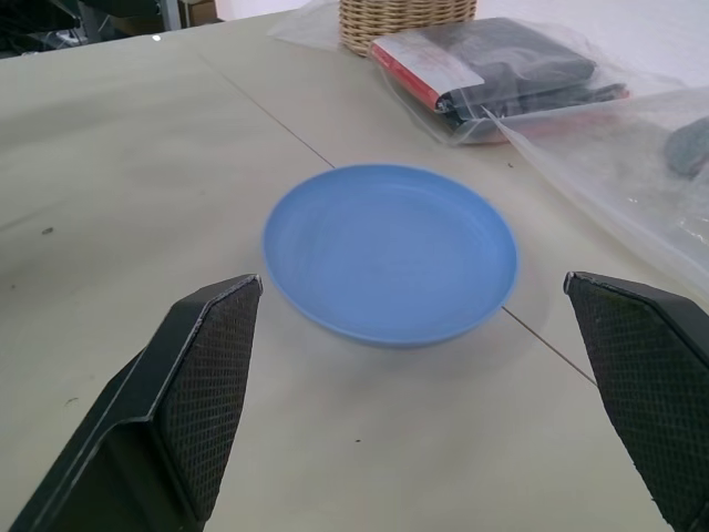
What distance separates pixel [444, 195] from the camera? I need it in inches. Answer in a sentence. -> In this image, the depth of pixel [444, 195] is roughly 15.1 inches.
Out of pixel [443, 376] and pixel [434, 280], which is closer in? Answer in a sentence. -> The nearer to the camera, of pixel [443, 376] and pixel [434, 280], is pixel [443, 376].
distance from camera to pixel [476, 204]? I need it in inches. Answer in a sentence. -> Looking through the camera, pixel [476, 204] is about 14.5 inches away.
What is the depth value of pixel [317, 229]? I need it in inches. Answer in a sentence. -> The estimated depth of pixel [317, 229] from the camera is 14.5 inches.
Could you check which is nearer to the camera, pixel [304, 160] or pixel [350, 203]? Answer in a sentence. -> Between pixel [304, 160] and pixel [350, 203], the one closer to the camera is pixel [350, 203].
Compute the norm of the vector from pixel [350, 203] to pixel [444, 195]. I need it in inches. Answer in a sentence. -> In the real scene, pixel [350, 203] and pixel [444, 195] are separated by 3.3 inches, point to point.
